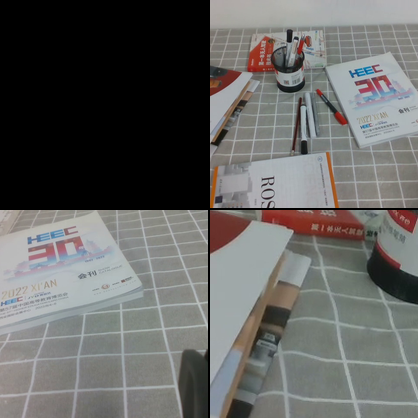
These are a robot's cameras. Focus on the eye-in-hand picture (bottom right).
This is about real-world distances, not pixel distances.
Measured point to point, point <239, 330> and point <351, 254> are 0.18 m apart.
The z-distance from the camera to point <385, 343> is 0.47 m.
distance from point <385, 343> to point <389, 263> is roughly 0.08 m
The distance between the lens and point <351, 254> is 0.56 m.
